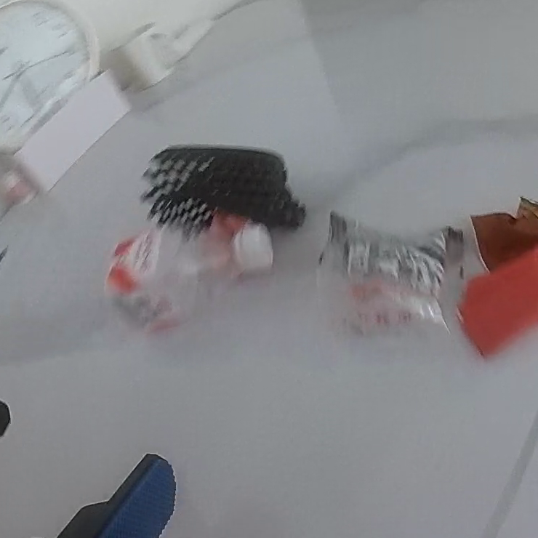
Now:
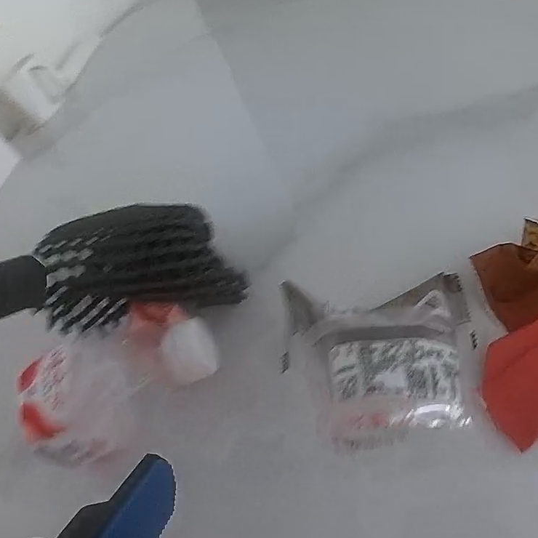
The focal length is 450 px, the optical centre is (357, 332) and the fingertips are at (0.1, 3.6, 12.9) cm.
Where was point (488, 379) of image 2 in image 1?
[467, 303]
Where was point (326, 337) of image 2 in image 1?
[350, 236]
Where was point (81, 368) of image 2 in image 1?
[168, 246]
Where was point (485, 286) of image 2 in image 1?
[479, 239]
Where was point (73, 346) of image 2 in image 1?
[165, 230]
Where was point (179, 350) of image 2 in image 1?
[245, 245]
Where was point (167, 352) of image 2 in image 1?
[236, 246]
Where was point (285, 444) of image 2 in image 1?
[308, 322]
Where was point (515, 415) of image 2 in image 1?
[483, 328]
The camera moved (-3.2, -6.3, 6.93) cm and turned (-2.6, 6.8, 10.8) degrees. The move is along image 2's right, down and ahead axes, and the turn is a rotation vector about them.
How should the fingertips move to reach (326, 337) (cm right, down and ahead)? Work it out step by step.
Same point in image 1: (350, 236)
Lens distortion: small
Without the rotation = (350, 236) rotated by (2.6, -6.8, -10.8) degrees = (276, 221)
Disparity in y = 221 - 337 = -116 px
Pixels from centre = 221 - 332 = -111 px
Depth = (focal length * move down - pixels from centre * move ahead) / disparity = (450 * (-6.3) - (-111) * 6.93) / (-116) = (-2835 - (-769.23)) / (-116) = -2065.77 / (-116) = 17.8 cm
Right of the camera = (x - centre x) * depth / focal length = (326 - 357) * 17.8 / 450 = -1.2 cm
Down from the camera = (y - centre y) * depth / focal length = (337 - 332) * 17.8 / 450 = 0.2 cm
From the fingertips = (right, down, depth) - fingertips = (-1.2, 0.2, 17.8) - (0.1, 3.6, 12.9) = (-1.3, -3.4, 4.9) cm
Would the fingertips close on that exact spot? no
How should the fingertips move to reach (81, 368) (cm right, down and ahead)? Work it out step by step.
Same point in image 1: (168, 246)
Lens distortion: too large to triangulate
Depth by eye ~ 20.5 cm
Right of the camera ~ -14.6 cm
Down from the camera ~ 1.9 cm
From the fingertips = (right, down, depth) - fingertips = (-14.6, 1.9, 20.5) - (0.1, 3.6, 12.9) = (-14.7, -1.7, 7.6) cm
Would the fingertips close on that exact spot? no
